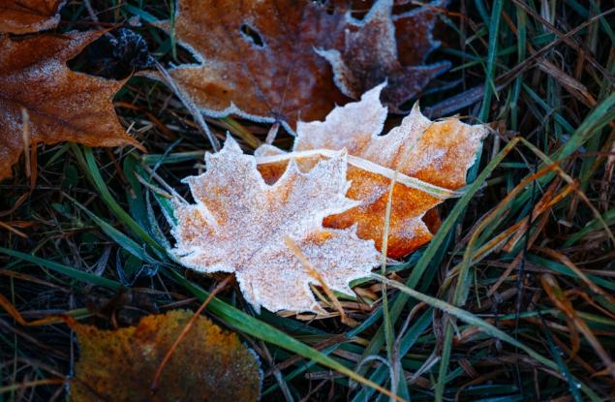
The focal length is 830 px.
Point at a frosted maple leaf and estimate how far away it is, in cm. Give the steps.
Pixel: (383, 162)
Edge pixels: (261, 146), (464, 181)
Apparent size = sqrt((464 - 261)**2 + (181 - 146)**2) = 206 px
Actual size ~ 8.0 cm
Distance = focal length * actual size / apparent size = 830 * 8.0 / 206 = 32.2 cm
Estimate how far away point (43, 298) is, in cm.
31.9
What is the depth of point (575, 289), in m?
0.31
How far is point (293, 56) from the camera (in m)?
0.36
